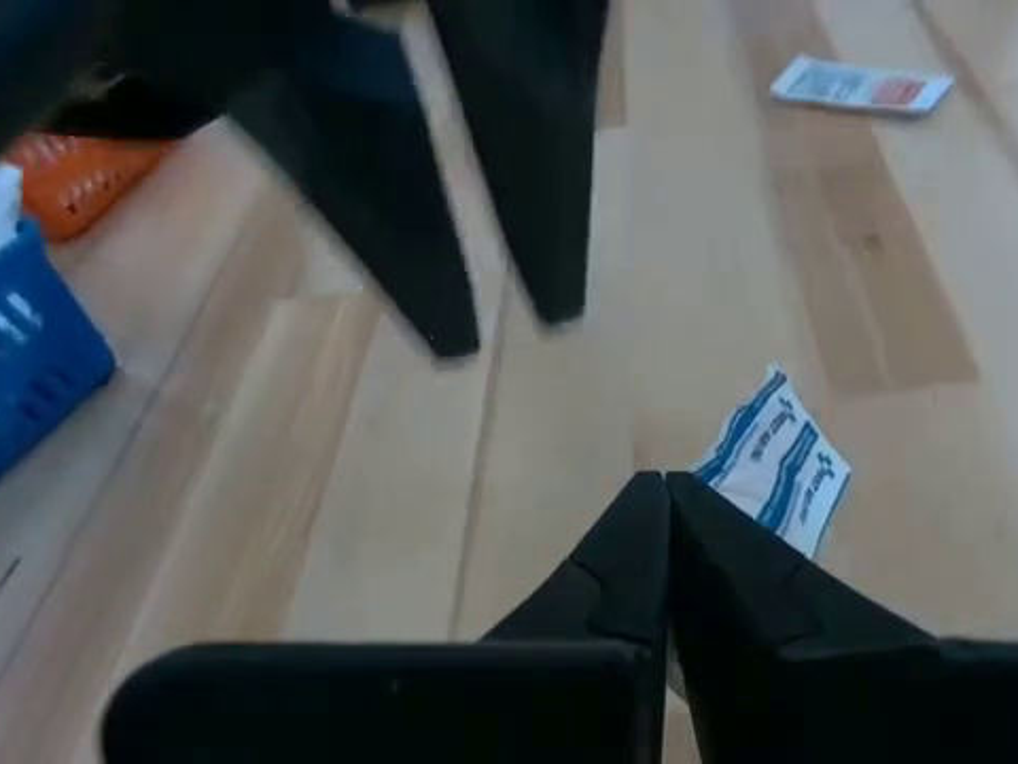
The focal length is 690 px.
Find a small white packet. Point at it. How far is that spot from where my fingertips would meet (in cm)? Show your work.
Where the fingertips would meet: at (668, 509), depth ~ 11.0 cm
Small white packet: at (828, 83), depth ~ 28.1 cm
Ahead = object depth - fingertip depth = 28.1 - 11.0 = 17.1 cm
Right of the fingertips ~ 8.1 cm
Down from the fingertips ~ -14.4 cm
Total distance = sqrt(ahead**2 + right**2 + down**2) = sqrt(17.1**2 + 8.1**2 + (-14.4)**2) = 23.8 cm
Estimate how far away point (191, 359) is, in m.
0.250
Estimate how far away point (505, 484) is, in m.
0.188
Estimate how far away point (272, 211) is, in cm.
30.6
